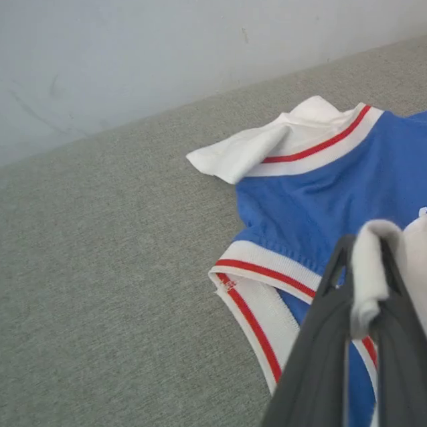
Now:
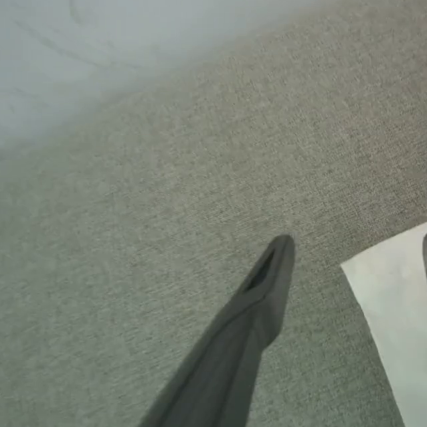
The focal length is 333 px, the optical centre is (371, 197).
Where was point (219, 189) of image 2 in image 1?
[130, 163]
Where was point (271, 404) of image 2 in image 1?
[157, 249]
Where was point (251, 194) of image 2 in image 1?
[151, 161]
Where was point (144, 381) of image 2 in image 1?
[70, 258]
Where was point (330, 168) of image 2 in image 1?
[201, 144]
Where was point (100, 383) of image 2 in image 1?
[35, 268]
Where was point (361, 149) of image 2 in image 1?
[220, 134]
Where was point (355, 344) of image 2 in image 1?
[211, 212]
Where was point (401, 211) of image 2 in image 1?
hidden
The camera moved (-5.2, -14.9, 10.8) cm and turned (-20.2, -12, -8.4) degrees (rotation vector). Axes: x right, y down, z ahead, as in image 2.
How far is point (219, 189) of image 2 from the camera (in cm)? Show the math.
Same point in image 1: (130, 163)
Lens distortion: small
With the camera's turn undone = (130, 163) rotated by (20.2, 12, 8.4) degrees = (219, 15)
Disparity in y = 15 - 189 = -174 px
Pixels from centre = 15 - 197 = -182 px
Depth = (focal length * move down - pixels from centre * move ahead) / disparity = (333 * (-14.9) - (-182) * 10.8) / (-174) = (-4961.7 - (-1965.6)) / (-174) = -2996.1 / (-174) = 17.2 cm
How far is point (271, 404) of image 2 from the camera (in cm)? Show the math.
Same point in image 1: (157, 249)
Lens distortion: small
With the camera's turn undone = (157, 249) rotated by (20.2, 12, 8.4) degrees = (245, 106)
Disparity in y = 106 - 404 = -298 px
Pixels from centre = 106 - 197 = -91 px
Depth = (focal length * move down - pixels from centre * move ahead) / disparity = (333 * (-14.9) - (-91) * 10.8) / (-298) = (-4961.7 - (-982.8)) / (-298) = -3978.9 / (-298) = 13.4 cm
